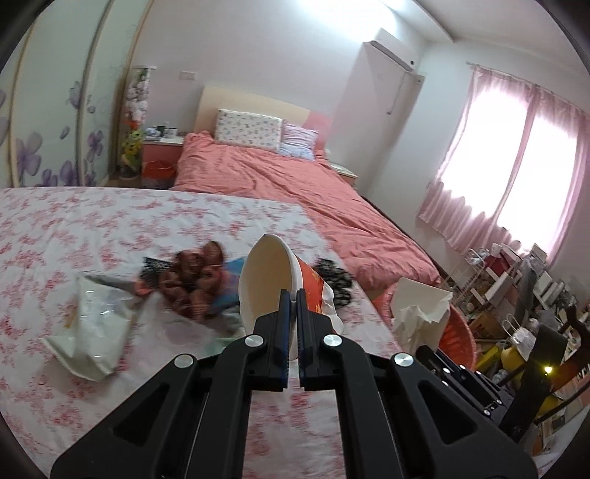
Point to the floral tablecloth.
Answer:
[74, 228]

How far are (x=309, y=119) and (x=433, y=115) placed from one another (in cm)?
172.0

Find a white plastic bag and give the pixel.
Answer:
(92, 324)

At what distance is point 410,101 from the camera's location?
2582 mm

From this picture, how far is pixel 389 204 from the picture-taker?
304.2 centimetres

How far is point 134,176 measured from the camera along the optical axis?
1855 mm

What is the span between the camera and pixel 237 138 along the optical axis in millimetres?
1976

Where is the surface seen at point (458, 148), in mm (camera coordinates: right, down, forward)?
(1950, -1090, 2014)

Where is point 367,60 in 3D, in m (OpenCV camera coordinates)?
(0.937, -2.297, 2.114)

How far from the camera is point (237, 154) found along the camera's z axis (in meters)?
1.80

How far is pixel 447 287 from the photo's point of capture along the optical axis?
6.549ft

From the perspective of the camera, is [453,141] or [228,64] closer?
[228,64]

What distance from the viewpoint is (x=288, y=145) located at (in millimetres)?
2251

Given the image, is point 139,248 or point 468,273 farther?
point 468,273

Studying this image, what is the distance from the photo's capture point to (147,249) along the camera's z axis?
0.984 feet

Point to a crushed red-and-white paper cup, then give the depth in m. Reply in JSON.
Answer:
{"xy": [269, 276], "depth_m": 0.164}

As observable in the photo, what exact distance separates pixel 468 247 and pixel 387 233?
1359 millimetres

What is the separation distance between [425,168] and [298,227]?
2.77 meters

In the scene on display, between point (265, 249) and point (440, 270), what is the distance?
2.76 meters

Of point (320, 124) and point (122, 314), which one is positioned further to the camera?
point (320, 124)
